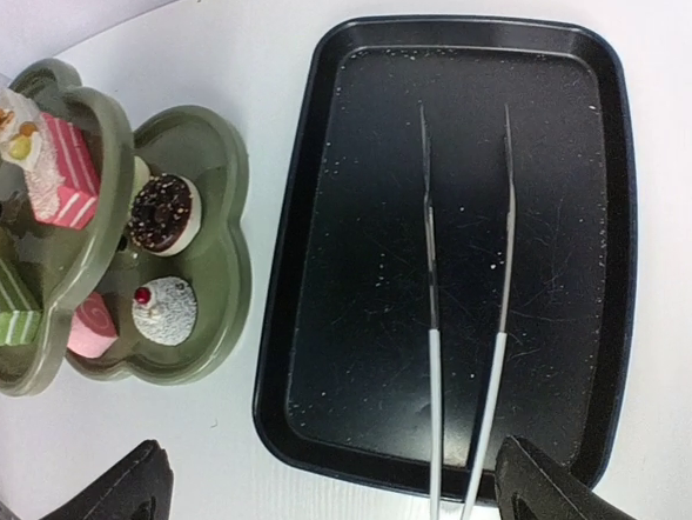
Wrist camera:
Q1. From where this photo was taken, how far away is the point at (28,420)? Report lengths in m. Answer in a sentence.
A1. The point at (28,420) lies at roughly 0.365 meters from the camera.

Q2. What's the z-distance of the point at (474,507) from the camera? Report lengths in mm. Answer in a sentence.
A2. From the viewpoint of this photo, the point at (474,507) is 234 millimeters away.

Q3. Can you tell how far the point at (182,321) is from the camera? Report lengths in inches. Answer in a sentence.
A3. From where the picture was taken, the point at (182,321) is about 11.7 inches away.

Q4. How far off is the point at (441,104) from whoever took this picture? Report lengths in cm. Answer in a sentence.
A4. From the viewpoint of this photo, the point at (441,104) is 28.5 centimeters away.

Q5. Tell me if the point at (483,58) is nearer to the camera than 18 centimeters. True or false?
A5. false

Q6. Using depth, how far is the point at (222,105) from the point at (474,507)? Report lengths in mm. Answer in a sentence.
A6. The 3D distance between the point at (222,105) and the point at (474,507) comes to 388 millimeters.

